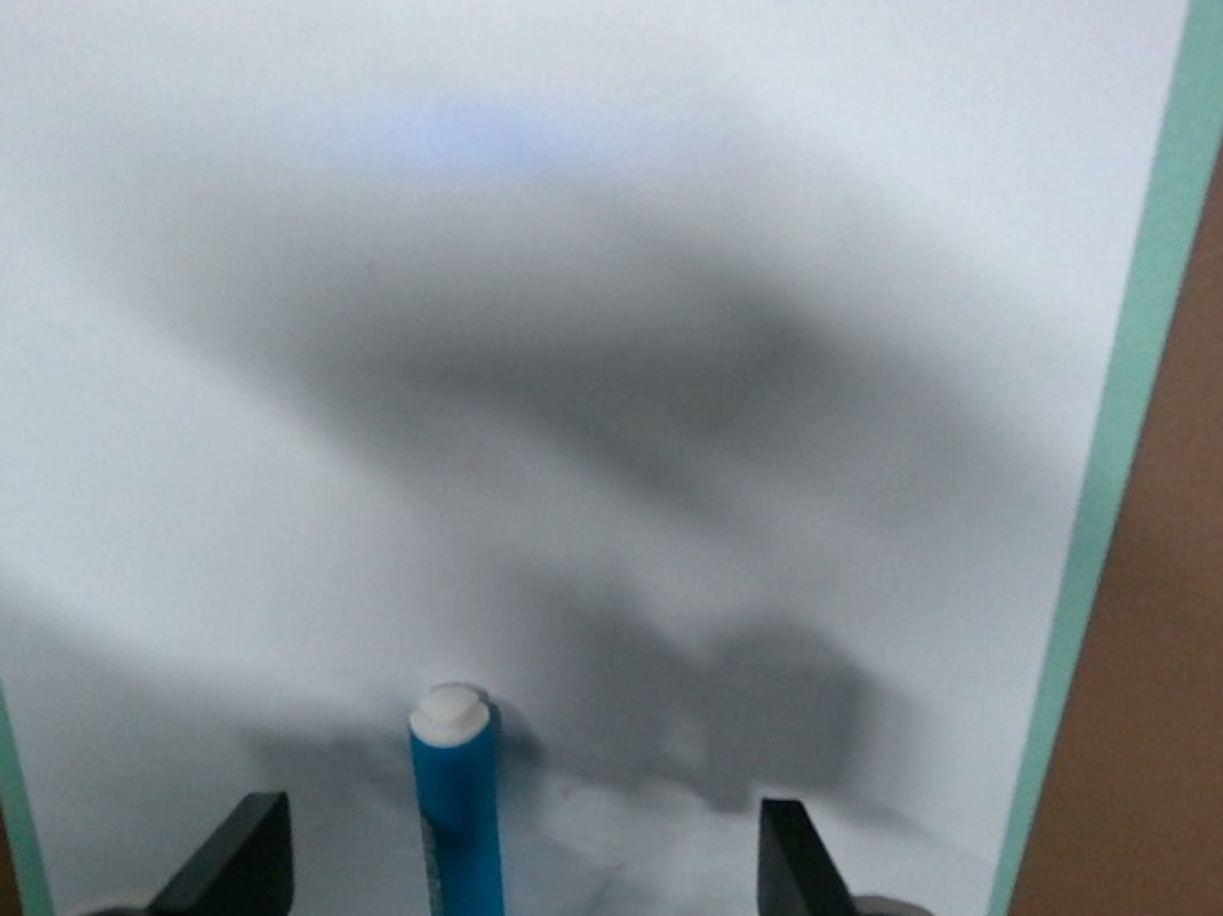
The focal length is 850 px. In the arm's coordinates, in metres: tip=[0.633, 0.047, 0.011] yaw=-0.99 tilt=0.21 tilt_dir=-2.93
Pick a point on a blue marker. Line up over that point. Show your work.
Blue marker: at (464, 860)
Going straight down, the gripper lands at: (540, 787)
Error right in the picture ≈ -0.013 m
Error up in the picture ≈ -0.007 m
Picture right, in the arm's axes = (cos(yaw), sin(yaw)) = (cos(-0.99), sin(-0.99)) = (0.549, -0.836)
Picture up, in the arm's axes = (-sin(yaw), cos(yaw)) = (0.836, 0.549)
Move = error right · picture right + error up · picture up = -0.013 · (0.549, -0.836) + (-0.007) · (0.836, 0.549) = (-0.013, 0.007) m
New position = tip + move = (0.633, 0.047) + (-0.013, 0.007) = (0.620, 0.054) m
Length of the move = √((-0.013)² + 0.007²) = 0.015 m
Lined up before the move (within 0.02 m)? 0.015 < 0.02, so yes
